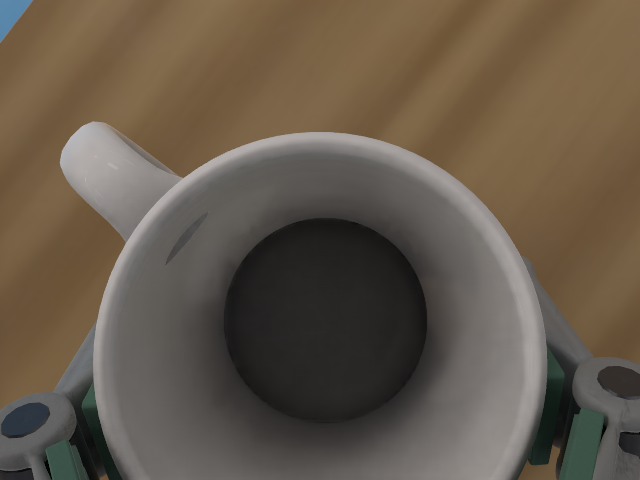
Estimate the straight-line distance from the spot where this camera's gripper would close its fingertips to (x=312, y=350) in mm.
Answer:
49

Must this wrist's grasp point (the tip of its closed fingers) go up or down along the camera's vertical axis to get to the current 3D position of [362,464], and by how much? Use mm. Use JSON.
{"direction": "down", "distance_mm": 37}

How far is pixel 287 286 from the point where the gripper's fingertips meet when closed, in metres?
0.050

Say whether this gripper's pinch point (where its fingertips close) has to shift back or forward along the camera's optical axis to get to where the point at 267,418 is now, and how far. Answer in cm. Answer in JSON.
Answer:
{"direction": "forward", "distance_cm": 3.2}

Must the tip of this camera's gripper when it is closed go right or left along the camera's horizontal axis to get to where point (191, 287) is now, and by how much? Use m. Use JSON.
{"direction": "left", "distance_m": 0.033}

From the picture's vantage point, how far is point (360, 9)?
0.243 metres

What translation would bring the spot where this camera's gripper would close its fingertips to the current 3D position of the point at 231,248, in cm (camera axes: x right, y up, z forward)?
(-2.6, 1.8, 2.1)

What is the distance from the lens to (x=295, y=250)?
184 millimetres

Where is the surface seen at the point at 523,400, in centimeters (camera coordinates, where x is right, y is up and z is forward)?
(3.5, -2.8, 9.3)

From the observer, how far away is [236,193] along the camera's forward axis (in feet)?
0.367

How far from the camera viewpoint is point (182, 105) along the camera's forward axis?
24.2cm

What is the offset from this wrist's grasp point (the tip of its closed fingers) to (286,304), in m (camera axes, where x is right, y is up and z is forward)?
(-0.012, -0.002, 0.048)

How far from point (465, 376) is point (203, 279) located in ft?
0.234

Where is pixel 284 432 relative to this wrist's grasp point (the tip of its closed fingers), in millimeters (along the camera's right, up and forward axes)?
(-11, -37, 27)

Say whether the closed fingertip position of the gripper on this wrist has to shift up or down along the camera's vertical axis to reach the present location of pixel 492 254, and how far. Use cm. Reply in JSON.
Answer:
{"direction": "up", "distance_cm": 1.8}

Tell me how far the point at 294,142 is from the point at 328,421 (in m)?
0.114

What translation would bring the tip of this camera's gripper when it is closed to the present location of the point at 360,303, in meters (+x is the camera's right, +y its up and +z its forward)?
(0.013, -0.001, 0.047)

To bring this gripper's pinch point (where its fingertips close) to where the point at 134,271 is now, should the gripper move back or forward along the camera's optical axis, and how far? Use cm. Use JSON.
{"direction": "back", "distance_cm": 3.8}

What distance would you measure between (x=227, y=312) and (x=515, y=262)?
112 mm

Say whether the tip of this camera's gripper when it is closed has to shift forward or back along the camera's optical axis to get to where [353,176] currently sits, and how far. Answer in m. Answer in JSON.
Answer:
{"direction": "back", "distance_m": 0.022}
